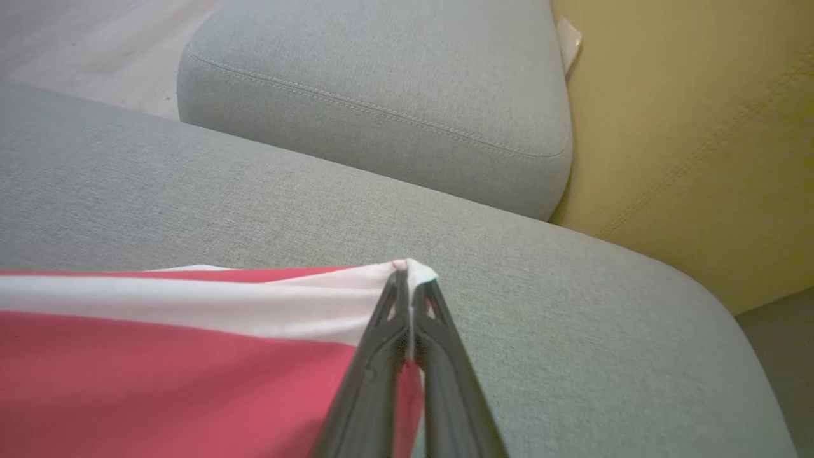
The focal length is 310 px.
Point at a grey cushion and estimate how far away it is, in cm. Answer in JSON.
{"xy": [382, 96], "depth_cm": 39.2}
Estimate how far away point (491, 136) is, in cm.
39.4
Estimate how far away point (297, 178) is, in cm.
26.2
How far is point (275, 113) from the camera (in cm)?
39.8
